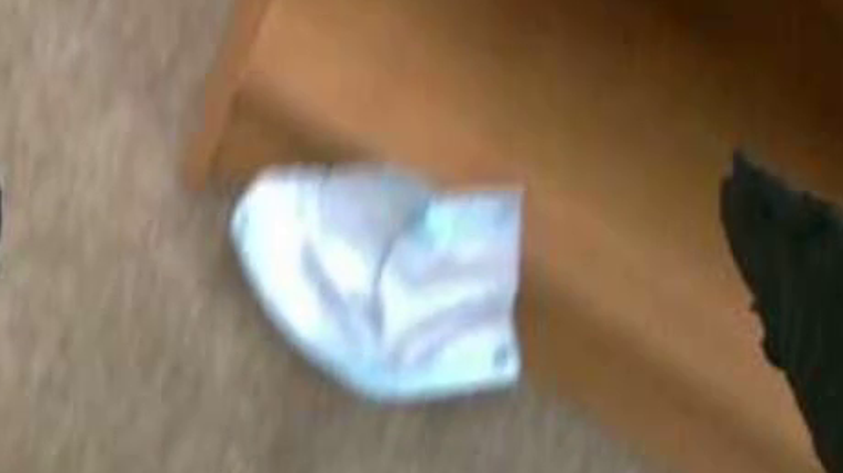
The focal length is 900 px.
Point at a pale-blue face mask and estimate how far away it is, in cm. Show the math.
Pixel: (383, 283)
Edge pixels: (250, 284), (517, 284)
Apparent span = 517 - 250 = 267 px
Physical span ≈ 12.0 cm
Distance from the camera = focal length · physical span / apparent span = 900 · 12.0 / 267 = 40.4 cm
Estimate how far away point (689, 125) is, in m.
0.49
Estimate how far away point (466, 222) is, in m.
0.39
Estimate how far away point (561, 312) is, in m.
0.43
